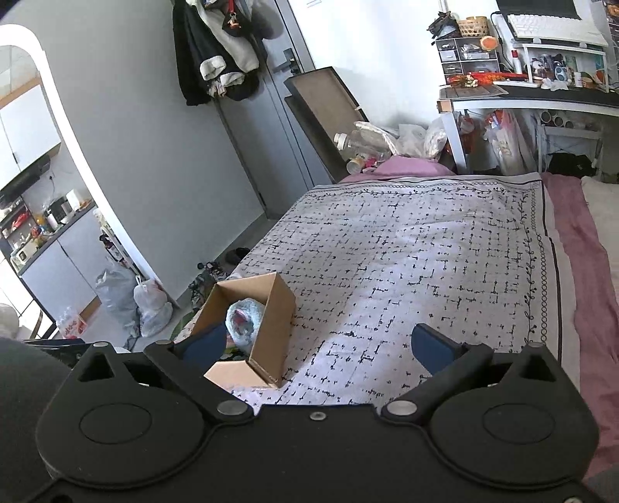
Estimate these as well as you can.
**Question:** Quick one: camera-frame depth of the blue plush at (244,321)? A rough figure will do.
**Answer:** Its depth is about 45 cm.

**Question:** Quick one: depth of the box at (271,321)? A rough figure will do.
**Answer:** Its depth is about 45 cm.

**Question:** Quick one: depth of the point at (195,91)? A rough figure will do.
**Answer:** Its depth is about 134 cm.

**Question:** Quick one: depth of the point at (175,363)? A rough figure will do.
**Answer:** Its depth is about 7 cm.

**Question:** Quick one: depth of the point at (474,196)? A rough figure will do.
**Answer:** Its depth is about 63 cm.

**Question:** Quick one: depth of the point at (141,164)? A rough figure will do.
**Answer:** Its depth is about 129 cm.

